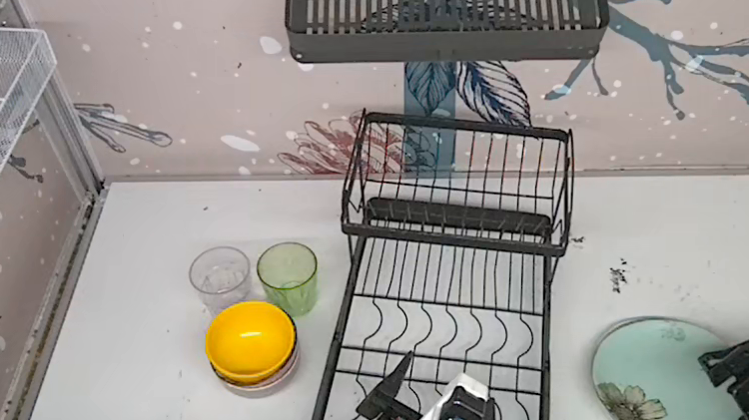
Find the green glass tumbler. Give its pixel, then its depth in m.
(288, 272), 1.058 m
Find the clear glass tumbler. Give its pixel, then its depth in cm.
(219, 275), 106.8 cm
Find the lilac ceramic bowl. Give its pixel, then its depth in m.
(281, 376), 0.914 m
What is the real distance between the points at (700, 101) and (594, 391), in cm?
52.4
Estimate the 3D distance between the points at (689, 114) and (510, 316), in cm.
48.0
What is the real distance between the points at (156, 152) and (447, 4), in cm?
55.1
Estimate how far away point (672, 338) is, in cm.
98.7
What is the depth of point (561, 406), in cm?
95.1
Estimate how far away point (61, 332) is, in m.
1.05
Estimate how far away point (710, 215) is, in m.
1.20
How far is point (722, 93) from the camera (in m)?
1.16
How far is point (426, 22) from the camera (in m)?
1.08
